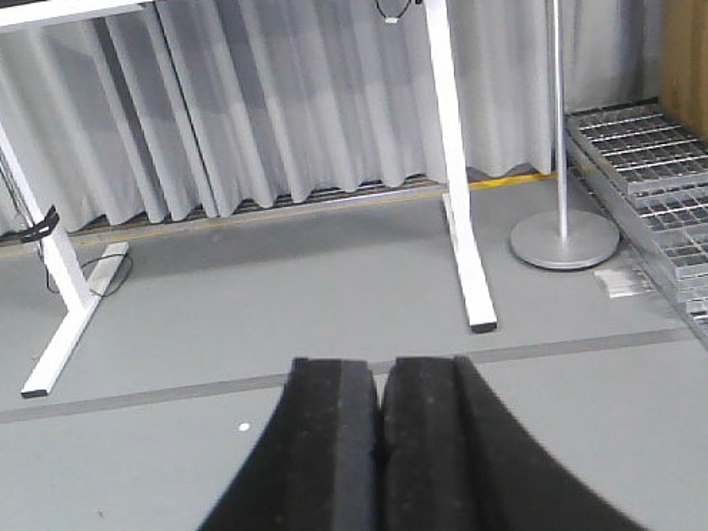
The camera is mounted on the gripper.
Depth reading at pixel 243,376 (feet)? Round it. -> Roughly 5 feet
From the camera's point of view, is pixel 104,249 or pixel 487,511 farther away? -> Pixel 104,249
How far are pixel 104,249 and pixel 271,380 from each other (feet)? Round it. -> Roughly 3 feet
Give the depth of pixel 33,281 relative to the camera. Use feet. Round it. -> Roughly 7 feet
is pixel 271,380 more distant from the lens than pixel 336,163
Answer yes or no. -> No
Judging from the image, how far is pixel 243,376 from pixel 33,281 (feet)? Round it. -> Roughly 3 feet
How far is pixel 143,139 from where the picture was taken (feet)? Round it. -> Roughly 7 feet
